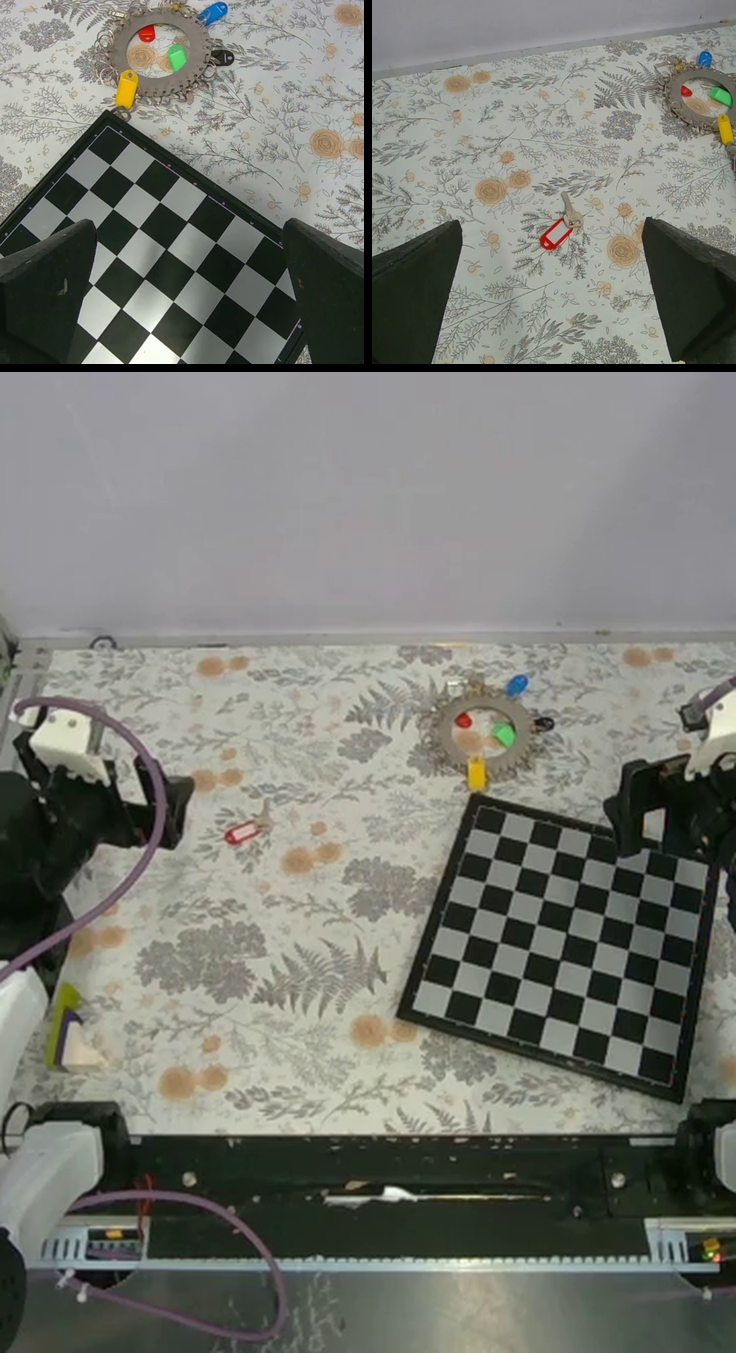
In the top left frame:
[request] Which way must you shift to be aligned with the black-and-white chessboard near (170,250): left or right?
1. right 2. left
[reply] 2
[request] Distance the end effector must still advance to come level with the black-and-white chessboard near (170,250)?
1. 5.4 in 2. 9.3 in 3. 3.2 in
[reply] 3
